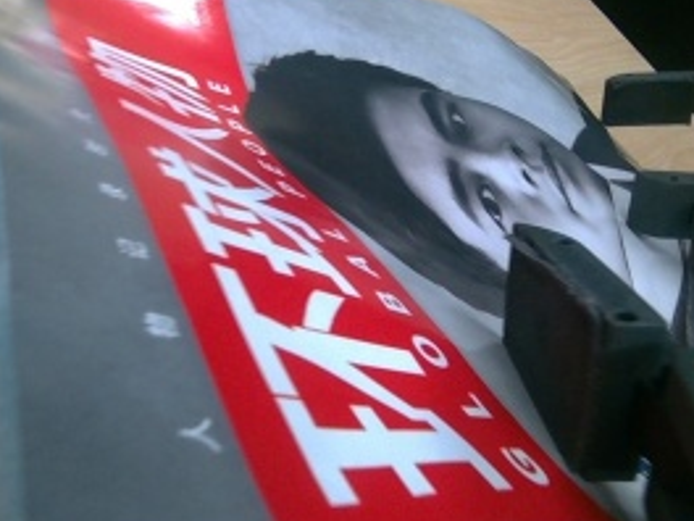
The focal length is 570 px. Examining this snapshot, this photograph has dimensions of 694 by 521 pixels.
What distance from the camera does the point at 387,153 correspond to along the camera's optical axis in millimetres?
166

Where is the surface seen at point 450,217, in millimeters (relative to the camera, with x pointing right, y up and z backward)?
(30, 13, -164)

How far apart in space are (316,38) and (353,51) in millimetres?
13

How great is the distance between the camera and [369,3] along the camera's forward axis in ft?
0.671

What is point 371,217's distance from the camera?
14.4cm

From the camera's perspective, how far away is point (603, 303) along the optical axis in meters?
0.078

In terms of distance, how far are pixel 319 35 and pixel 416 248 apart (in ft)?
0.273

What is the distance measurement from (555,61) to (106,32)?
357 millimetres

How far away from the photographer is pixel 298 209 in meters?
0.121

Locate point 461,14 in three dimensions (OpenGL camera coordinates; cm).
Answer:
(4.7, 10.1, -23.2)

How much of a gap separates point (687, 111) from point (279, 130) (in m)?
0.216

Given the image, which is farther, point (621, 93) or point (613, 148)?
point (621, 93)

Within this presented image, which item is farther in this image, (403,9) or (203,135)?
(403,9)

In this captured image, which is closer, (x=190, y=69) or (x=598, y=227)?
(x=190, y=69)

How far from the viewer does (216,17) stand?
16.5 cm

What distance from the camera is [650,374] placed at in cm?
7.5

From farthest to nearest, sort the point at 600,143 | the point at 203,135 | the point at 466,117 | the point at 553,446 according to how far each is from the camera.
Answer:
the point at 600,143 → the point at 466,117 → the point at 203,135 → the point at 553,446

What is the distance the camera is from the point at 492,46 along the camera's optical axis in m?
0.231

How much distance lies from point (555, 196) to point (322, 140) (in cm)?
8.9

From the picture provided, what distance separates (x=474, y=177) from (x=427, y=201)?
0.086ft

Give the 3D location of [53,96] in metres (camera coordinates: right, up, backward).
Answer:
(-0.049, 0.028, -0.094)

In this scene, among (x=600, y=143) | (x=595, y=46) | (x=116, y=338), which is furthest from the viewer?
(x=595, y=46)

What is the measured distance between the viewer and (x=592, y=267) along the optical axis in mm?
90
